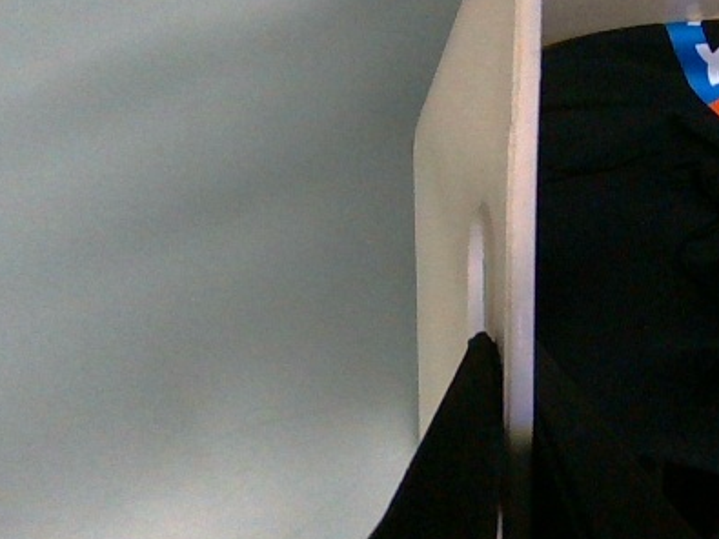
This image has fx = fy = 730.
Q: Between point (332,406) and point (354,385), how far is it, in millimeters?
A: 14 millimeters.
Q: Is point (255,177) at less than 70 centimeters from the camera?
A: Yes.
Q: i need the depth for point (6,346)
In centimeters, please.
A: 35.4 centimeters.
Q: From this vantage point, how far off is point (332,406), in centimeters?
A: 34.3 centimeters.
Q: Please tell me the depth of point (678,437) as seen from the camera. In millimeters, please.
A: 267 millimeters.
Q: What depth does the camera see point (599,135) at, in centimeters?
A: 28.4 centimeters.
